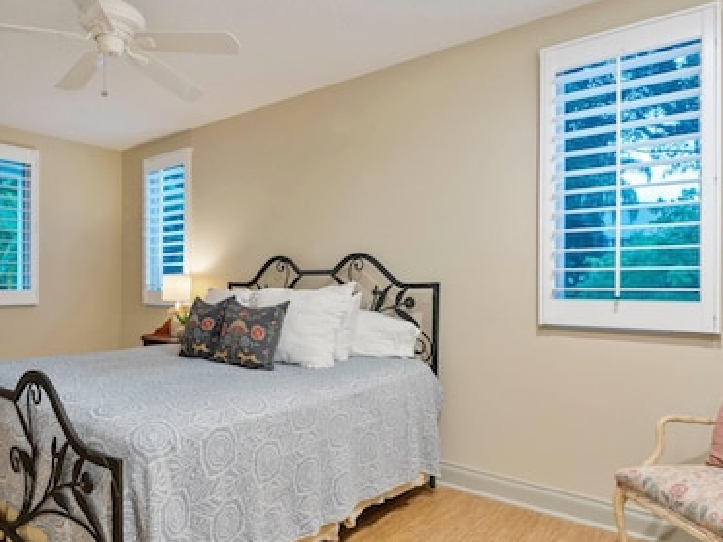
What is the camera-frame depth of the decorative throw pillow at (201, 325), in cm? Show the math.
Edges: (209, 302), (193, 358)
Actual size across the line of sight ≈ 34.4 cm
Size in the image = √((209 - 193)² + (358 - 302)²) = 58 px
Focal length ≈ 550 px
Depth = focal length × actual size / size in the image = 550 × 34.4 / 58 = 326.2 cm
